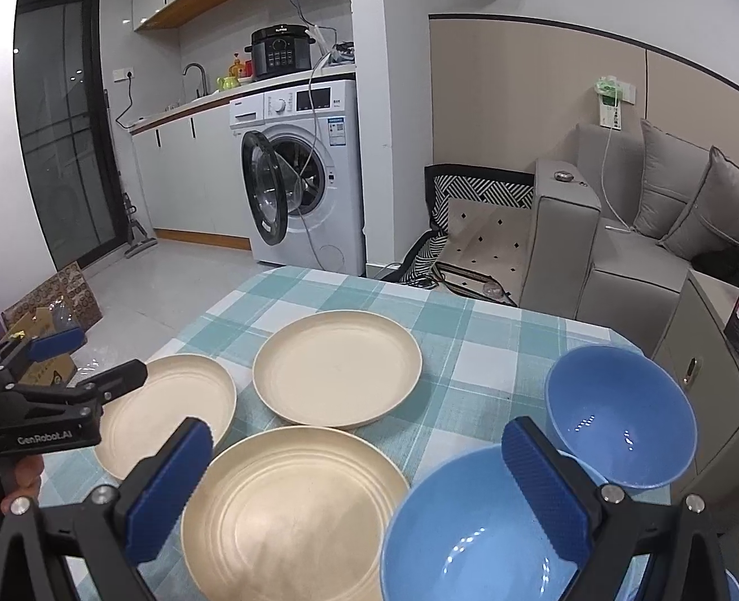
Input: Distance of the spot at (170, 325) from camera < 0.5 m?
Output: No.
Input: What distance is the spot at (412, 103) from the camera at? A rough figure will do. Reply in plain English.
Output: 1.3 m or so.
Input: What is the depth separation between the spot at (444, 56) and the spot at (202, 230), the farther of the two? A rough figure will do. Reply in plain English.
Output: Something like 0.7 m.
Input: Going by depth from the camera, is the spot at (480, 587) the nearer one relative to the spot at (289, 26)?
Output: Yes.
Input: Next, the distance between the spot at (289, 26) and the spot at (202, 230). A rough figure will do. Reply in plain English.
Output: approx 1.3 m
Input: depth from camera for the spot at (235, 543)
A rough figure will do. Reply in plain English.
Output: Close to 0.2 m.
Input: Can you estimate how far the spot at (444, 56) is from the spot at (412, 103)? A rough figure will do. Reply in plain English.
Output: Just about 0.4 m.
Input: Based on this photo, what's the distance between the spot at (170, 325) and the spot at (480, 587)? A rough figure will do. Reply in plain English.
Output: roughly 1.5 m
